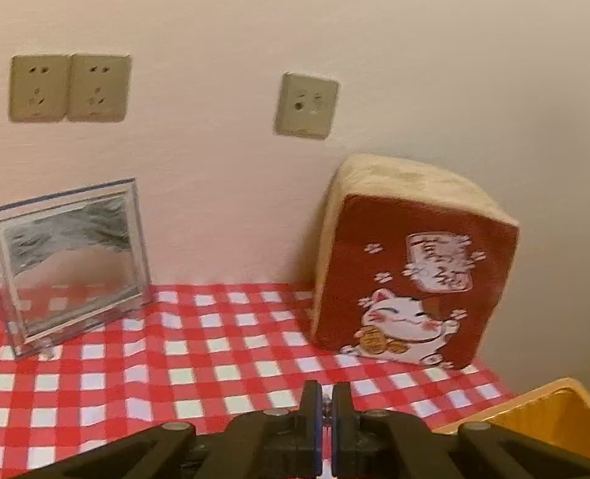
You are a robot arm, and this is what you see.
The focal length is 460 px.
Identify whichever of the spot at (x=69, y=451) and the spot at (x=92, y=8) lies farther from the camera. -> spot at (x=92, y=8)
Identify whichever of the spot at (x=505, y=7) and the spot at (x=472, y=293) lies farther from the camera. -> spot at (x=505, y=7)
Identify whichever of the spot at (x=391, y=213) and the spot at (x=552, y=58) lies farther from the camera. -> spot at (x=552, y=58)
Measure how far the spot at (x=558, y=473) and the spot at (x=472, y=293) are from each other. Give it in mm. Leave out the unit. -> 533
